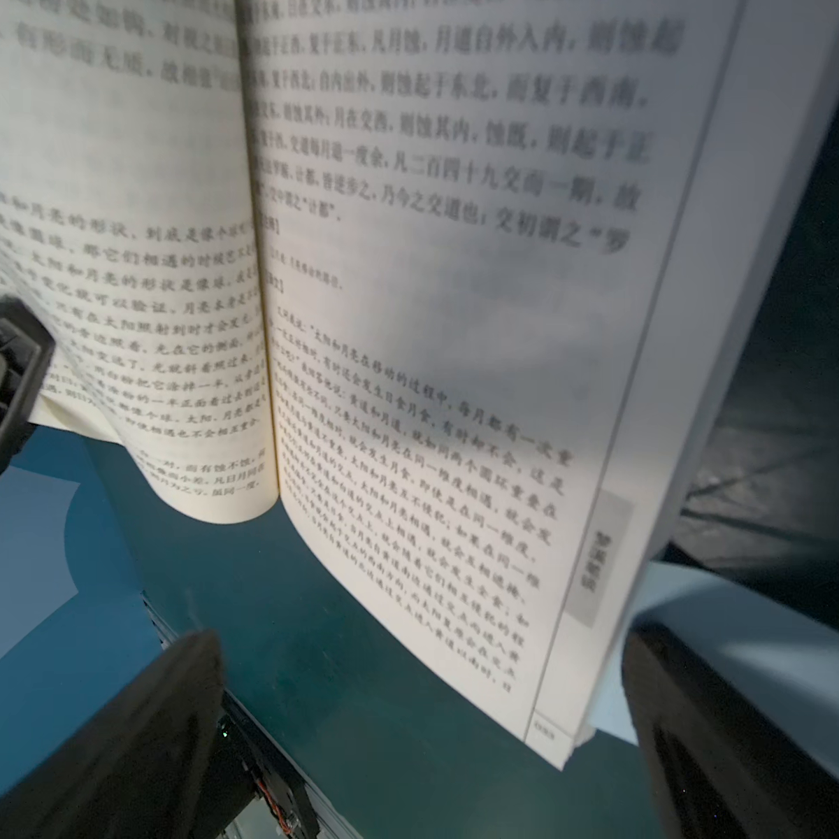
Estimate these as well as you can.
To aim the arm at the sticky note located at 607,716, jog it 40 mm right and 20 mm down.
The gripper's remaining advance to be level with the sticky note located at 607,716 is 5 mm.
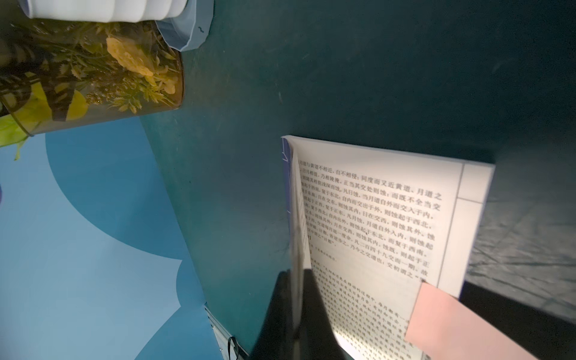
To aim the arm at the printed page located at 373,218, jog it 51 mm right and 5 mm up.
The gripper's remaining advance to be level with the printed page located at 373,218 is 44 mm.
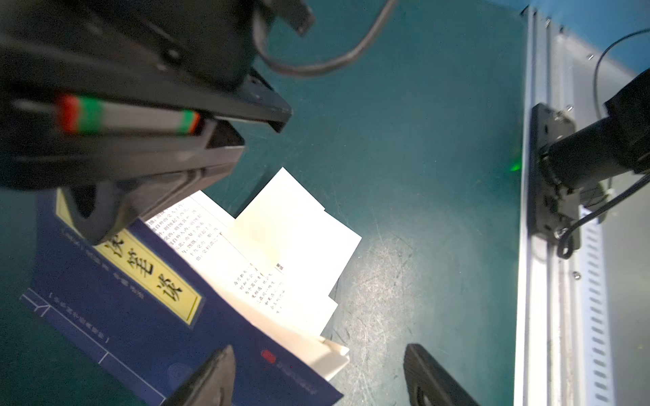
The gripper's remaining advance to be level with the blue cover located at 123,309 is 33 mm.
